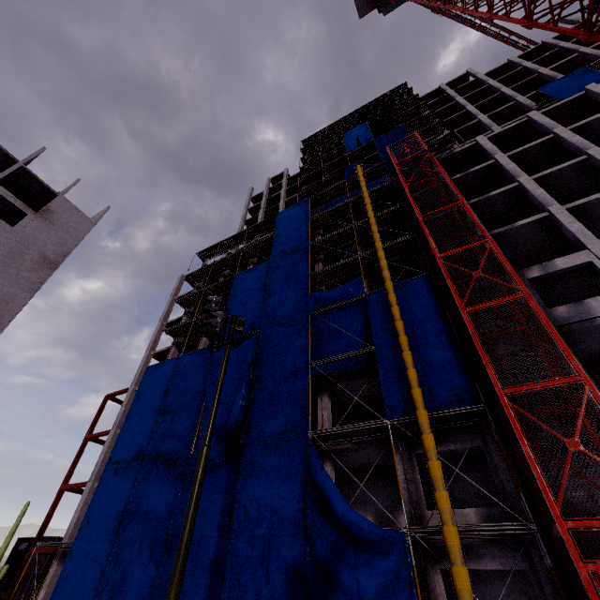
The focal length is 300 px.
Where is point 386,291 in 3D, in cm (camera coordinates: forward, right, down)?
(1788, 517, -53)

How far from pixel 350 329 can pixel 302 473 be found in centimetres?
831

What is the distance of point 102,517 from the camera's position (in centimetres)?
1820

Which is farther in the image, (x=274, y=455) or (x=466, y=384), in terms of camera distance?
(x=274, y=455)

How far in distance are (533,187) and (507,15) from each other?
10.2m

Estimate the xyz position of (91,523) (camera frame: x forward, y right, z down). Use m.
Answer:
(18.34, -12.75, 13.67)

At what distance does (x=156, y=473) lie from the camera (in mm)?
18312

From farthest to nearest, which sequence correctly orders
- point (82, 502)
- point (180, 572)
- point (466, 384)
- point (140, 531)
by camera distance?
point (82, 502)
point (140, 531)
point (466, 384)
point (180, 572)

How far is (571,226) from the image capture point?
1708 cm

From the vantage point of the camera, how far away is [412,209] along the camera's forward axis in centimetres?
2309

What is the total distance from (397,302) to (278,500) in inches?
457

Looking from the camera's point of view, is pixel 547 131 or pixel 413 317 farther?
pixel 547 131

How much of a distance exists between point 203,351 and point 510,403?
19923 millimetres

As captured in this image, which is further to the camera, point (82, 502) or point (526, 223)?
point (82, 502)

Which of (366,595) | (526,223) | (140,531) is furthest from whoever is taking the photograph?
(526,223)

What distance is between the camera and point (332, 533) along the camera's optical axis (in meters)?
11.9

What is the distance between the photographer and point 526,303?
13375 millimetres

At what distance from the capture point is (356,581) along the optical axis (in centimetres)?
1055

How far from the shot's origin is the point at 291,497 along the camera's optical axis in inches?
536

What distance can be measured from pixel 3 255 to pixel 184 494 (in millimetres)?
26140

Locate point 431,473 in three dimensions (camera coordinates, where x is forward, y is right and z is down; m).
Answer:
(10.89, 4.78, 6.31)

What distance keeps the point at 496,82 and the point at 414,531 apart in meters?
50.5

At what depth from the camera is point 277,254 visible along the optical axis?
89.8 feet
